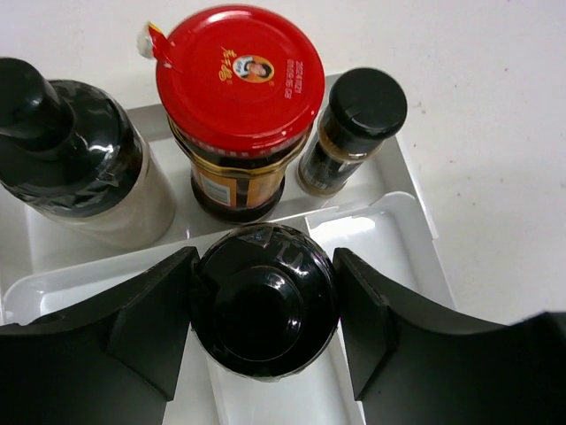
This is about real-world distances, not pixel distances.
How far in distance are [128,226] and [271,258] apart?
0.107m

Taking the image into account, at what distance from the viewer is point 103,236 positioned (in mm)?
198

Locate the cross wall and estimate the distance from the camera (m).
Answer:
(354, 211), 0.256 m

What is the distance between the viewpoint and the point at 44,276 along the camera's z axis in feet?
0.651

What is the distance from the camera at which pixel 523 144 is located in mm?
310

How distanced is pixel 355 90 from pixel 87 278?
0.652 feet

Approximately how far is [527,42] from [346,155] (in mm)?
294

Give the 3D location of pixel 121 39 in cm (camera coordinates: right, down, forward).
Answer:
(-12.8, -14.7, 28.3)

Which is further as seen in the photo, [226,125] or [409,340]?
[226,125]

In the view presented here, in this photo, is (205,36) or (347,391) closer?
(205,36)

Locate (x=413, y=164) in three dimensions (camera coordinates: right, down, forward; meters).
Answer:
(0.116, -0.045, 0.290)

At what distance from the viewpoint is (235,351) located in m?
0.119

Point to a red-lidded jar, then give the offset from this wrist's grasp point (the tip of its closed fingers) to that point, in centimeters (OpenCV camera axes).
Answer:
[239, 80], offset (-0.9, -6.9, -1.9)

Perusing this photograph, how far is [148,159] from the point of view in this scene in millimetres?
173

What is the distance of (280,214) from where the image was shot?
0.853 ft

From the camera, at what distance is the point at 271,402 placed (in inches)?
8.93

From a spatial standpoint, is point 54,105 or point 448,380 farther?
point 54,105

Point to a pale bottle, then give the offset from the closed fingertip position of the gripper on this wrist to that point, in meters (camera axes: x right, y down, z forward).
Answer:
(84, 190), offset (-0.074, -0.028, -0.009)

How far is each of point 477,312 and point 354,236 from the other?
0.113 meters

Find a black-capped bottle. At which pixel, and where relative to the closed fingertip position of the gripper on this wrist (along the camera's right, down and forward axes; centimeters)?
(263, 323), offset (0.0, 2.0, -3.2)

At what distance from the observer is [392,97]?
175 millimetres

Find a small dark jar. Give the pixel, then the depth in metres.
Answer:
[354, 124], 0.169 metres
